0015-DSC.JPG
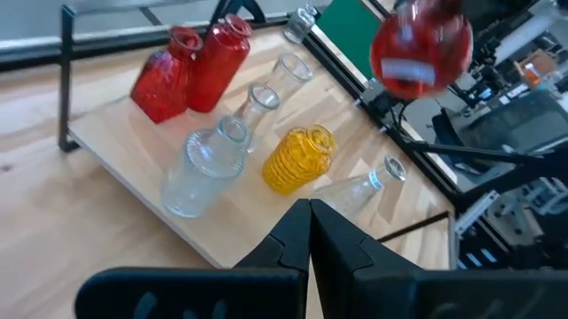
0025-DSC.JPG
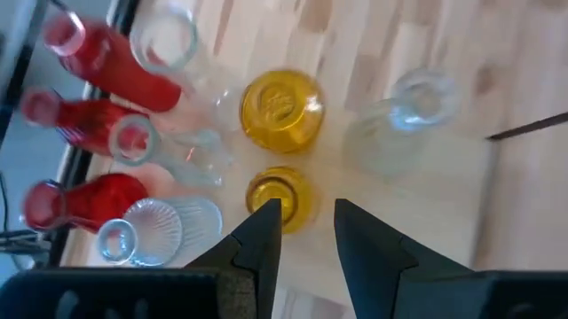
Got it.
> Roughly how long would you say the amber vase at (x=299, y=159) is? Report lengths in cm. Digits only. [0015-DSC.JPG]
11.1
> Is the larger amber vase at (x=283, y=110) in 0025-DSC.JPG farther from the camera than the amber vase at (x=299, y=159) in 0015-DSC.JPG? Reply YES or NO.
NO
